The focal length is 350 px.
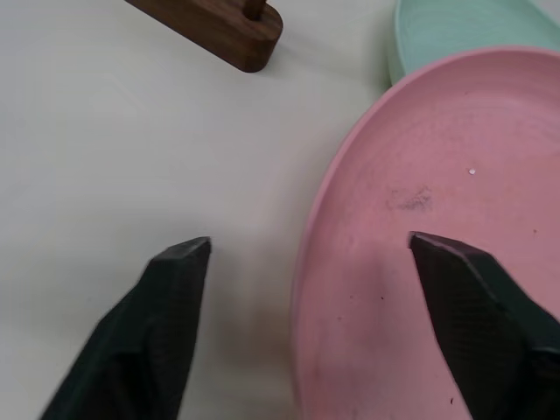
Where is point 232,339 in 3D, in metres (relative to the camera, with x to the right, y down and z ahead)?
(-0.014, 0.041, 0.109)

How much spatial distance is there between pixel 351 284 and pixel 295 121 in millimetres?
74

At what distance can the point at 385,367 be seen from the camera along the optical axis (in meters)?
0.118

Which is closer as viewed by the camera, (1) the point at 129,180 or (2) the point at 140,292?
(2) the point at 140,292

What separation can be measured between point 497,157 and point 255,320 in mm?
130

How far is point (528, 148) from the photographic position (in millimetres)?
159

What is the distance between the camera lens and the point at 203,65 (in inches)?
5.81

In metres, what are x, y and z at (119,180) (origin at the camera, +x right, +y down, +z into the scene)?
(-0.054, -0.010, 0.119)

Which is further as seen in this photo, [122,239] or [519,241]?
[519,241]

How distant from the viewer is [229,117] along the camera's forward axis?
14.2 centimetres

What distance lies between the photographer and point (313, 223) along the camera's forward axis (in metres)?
0.111

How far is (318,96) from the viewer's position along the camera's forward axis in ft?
0.528

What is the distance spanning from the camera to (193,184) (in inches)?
5.01

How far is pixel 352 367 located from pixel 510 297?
6.3cm

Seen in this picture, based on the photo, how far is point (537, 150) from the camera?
0.524 feet

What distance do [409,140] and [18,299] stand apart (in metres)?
0.146

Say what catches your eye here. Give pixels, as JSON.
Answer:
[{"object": "pink plate", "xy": [385, 254]}]

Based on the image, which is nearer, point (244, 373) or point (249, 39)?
point (244, 373)
